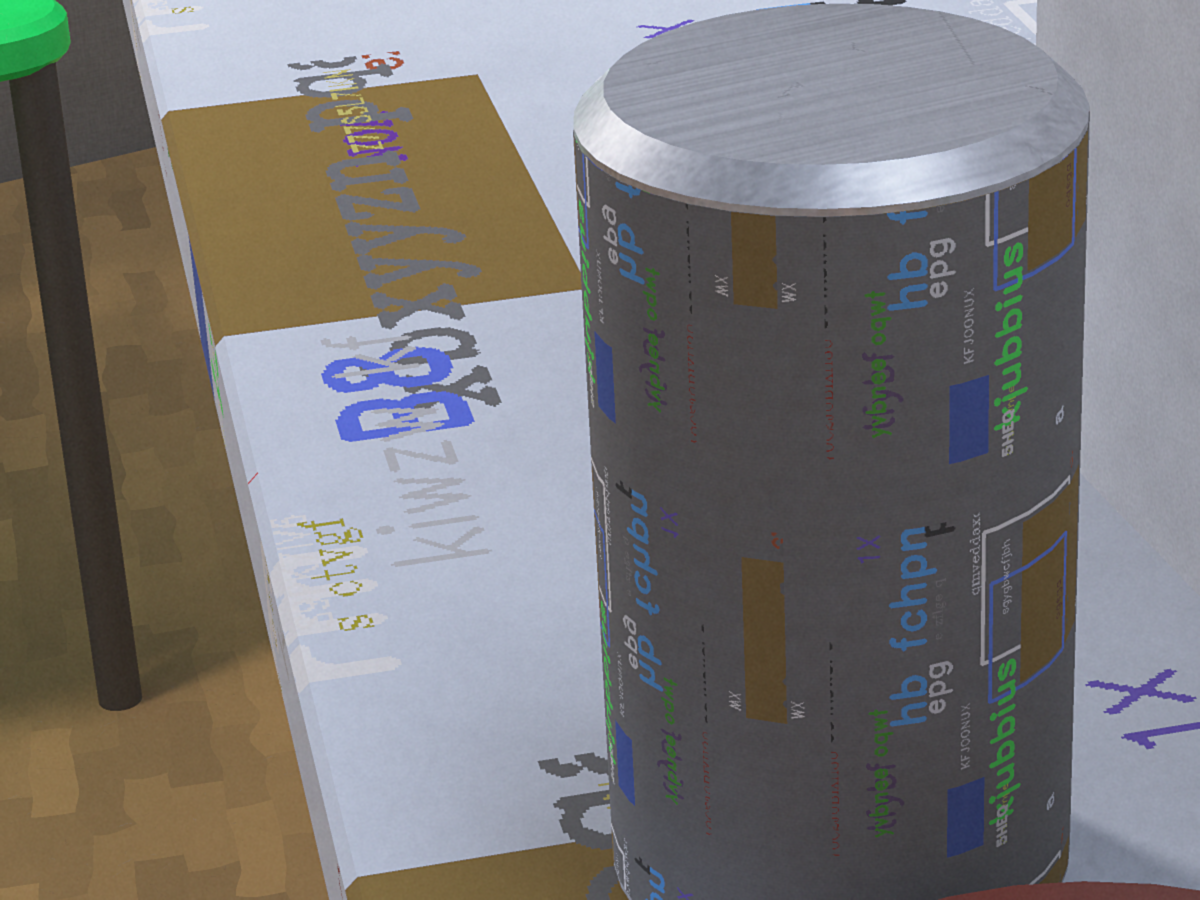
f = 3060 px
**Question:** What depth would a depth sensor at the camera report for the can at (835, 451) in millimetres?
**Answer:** 379

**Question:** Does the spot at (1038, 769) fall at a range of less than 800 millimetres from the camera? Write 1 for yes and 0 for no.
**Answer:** 1

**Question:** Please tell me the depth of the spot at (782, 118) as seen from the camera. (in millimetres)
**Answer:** 380

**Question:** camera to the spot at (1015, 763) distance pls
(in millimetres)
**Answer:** 410

